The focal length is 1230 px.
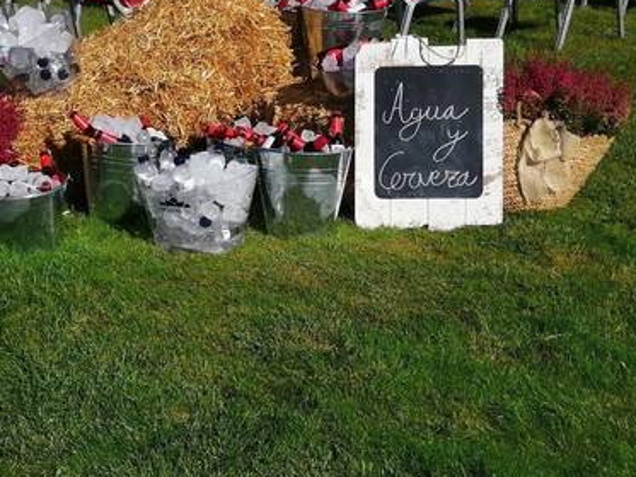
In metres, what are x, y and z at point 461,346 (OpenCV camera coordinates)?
(0.37, 0.28, 3.23)

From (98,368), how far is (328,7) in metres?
1.94

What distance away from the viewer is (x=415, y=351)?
3187 mm

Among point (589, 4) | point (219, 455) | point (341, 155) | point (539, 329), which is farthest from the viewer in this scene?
point (589, 4)

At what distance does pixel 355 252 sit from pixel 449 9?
485 centimetres

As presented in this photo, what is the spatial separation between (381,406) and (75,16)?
12.3 ft

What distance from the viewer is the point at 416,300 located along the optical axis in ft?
11.5

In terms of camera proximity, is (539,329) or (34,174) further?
(34,174)

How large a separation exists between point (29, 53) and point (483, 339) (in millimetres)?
1911

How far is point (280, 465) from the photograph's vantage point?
2655 millimetres

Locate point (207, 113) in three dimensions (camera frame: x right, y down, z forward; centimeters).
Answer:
(-38, -43, 416)

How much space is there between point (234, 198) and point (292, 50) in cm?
97

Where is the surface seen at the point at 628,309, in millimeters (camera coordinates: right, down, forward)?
(853, 191, 3469)

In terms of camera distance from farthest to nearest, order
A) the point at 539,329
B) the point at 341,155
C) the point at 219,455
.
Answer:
the point at 341,155 > the point at 539,329 > the point at 219,455

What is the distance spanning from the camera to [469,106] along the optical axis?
4.03 meters

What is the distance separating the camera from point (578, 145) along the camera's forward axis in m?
4.21

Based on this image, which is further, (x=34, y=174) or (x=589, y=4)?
(x=589, y=4)

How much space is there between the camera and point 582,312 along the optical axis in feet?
11.3

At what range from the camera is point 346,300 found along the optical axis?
351 centimetres

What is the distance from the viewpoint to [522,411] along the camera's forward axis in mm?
2901

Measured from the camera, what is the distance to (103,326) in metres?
3.31

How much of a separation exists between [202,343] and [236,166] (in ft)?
2.66

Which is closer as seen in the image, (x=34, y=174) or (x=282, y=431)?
(x=282, y=431)
